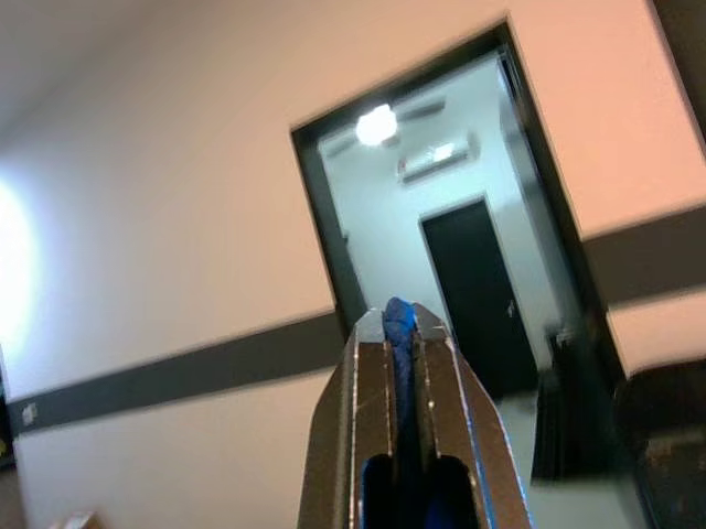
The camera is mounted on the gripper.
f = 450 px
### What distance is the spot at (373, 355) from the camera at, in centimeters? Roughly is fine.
Around 8 cm.

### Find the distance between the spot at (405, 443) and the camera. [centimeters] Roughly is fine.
About 7 cm.

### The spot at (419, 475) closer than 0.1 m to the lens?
yes

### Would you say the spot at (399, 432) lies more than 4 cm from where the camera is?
yes

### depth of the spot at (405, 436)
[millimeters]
It's 71 mm away.

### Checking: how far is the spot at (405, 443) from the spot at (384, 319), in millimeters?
Looks like 27 mm.

